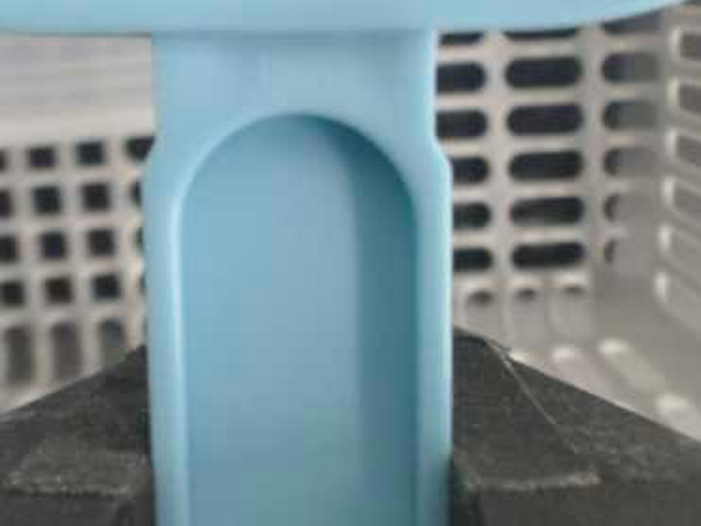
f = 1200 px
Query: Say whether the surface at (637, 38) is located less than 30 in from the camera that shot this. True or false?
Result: true
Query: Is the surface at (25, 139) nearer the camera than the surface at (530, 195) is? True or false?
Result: true
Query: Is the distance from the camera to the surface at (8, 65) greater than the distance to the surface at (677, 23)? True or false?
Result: false
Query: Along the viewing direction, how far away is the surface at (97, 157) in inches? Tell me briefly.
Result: 14.1 in.
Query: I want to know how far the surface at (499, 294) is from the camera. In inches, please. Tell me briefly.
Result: Approximately 15.1 in.
